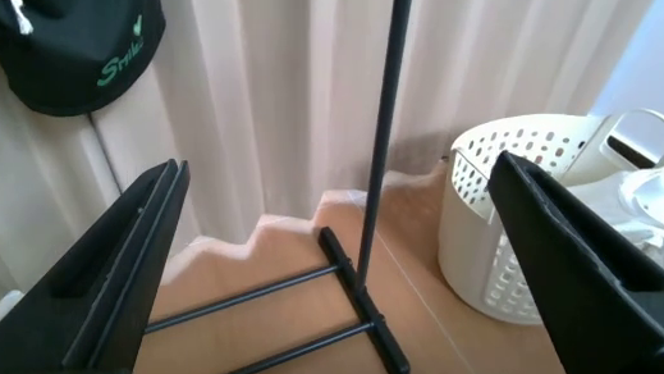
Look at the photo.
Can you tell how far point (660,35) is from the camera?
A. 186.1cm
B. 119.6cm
B
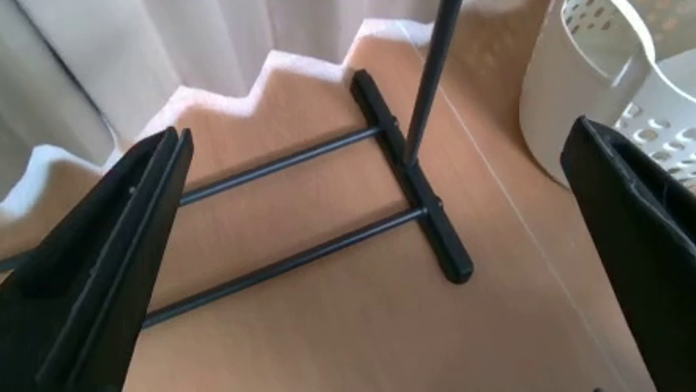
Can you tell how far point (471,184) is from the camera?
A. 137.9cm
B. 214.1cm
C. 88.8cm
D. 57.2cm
C
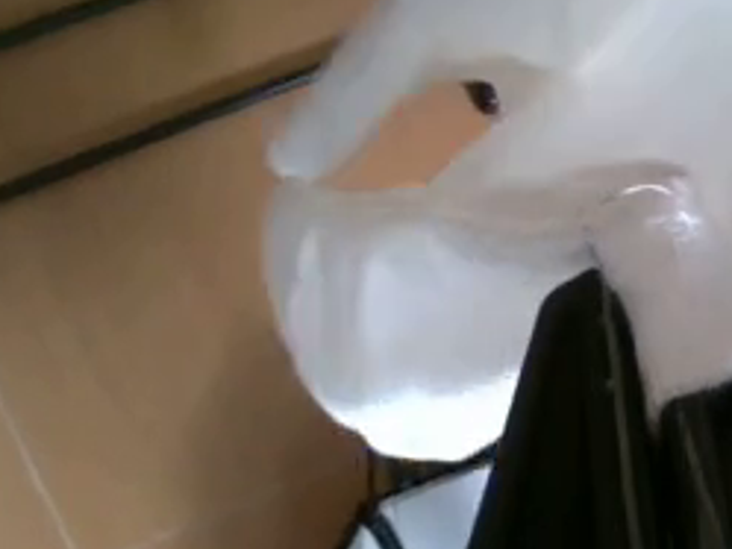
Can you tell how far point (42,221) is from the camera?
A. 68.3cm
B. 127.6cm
B
